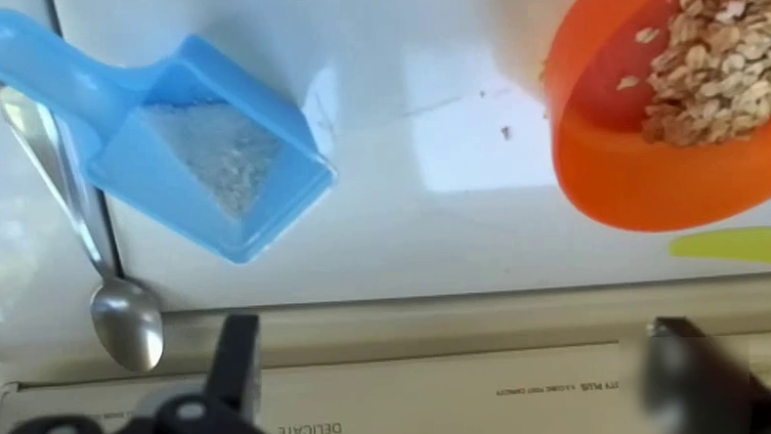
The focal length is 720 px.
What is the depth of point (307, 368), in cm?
39.4
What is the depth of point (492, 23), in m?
0.274
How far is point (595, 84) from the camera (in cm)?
29.3
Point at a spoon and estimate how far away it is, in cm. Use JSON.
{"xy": [128, 324], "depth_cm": 35.8}
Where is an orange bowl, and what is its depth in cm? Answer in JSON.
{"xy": [719, 187], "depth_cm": 29.5}
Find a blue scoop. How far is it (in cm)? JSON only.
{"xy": [162, 187], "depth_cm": 27.6}
